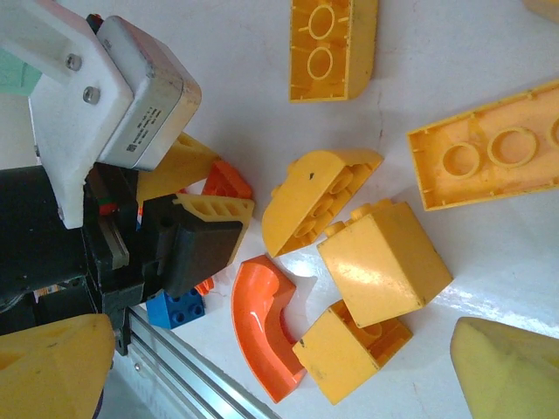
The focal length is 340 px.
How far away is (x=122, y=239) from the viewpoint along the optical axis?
15.6 cm

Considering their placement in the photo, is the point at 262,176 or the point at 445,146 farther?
the point at 262,176

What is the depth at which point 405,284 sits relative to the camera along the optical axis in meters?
0.122

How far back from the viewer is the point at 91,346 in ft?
0.279

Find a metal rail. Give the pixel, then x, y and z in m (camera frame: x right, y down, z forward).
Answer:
[191, 375], at (-0.081, 0.157, 0.321)

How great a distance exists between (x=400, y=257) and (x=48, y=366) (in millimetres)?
108

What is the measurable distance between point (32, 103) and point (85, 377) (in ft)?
0.354

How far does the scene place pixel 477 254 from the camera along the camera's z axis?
0.132 m

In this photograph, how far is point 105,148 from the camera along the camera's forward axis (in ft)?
0.398

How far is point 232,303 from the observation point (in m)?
0.221

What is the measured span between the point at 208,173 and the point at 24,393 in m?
0.180

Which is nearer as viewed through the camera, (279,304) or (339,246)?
(339,246)

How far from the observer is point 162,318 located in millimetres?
268

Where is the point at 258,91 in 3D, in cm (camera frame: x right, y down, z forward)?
(-1.2, -6.9, 20.1)

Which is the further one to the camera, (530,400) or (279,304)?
(279,304)

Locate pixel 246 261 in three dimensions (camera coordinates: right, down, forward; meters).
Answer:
(-0.019, 0.032, 0.209)

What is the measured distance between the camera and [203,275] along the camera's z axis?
19.1 cm

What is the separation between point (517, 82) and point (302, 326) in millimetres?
159
